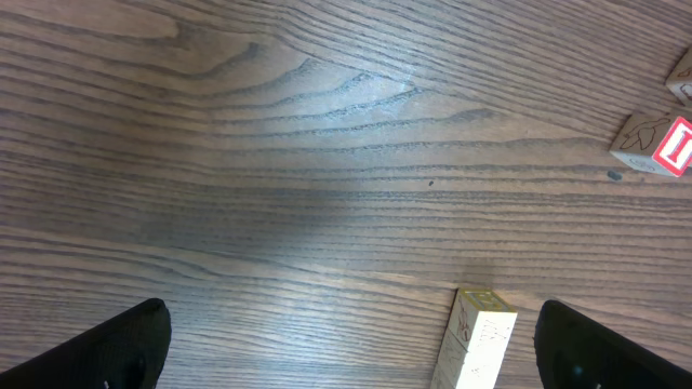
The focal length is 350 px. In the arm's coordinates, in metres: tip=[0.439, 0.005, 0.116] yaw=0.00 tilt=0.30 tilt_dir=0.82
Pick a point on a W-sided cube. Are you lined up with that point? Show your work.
W-sided cube: pixel (652, 145)
Going straight down, the gripper lands at: (304, 204)
Offset right in the picture ≈ 0.217 m
Offset up in the picture ≈ 0.037 m
Picture right, in the arm's axes = (cos(yaw), sin(yaw)) = (cos(0.00), sin(0.00)) = (1.000, 0.000)
Picture up, in the arm's axes = (-sin(yaw), cos(yaw)) = (0.000, 1.000)
Move = offset right × picture right + offset up × picture up = 0.217 × (1.000, 0.000) + 0.037 × (0.000, 1.000) = (0.217, 0.037) m
Target = tip + move = (0.439, 0.005) + (0.217, 0.037) = (0.656, 0.042) m
Distance to move = √(0.217² + 0.037²) = 0.220 m
Lined up (within 0.02 m)? 0.220 ≥ 0.02, so no
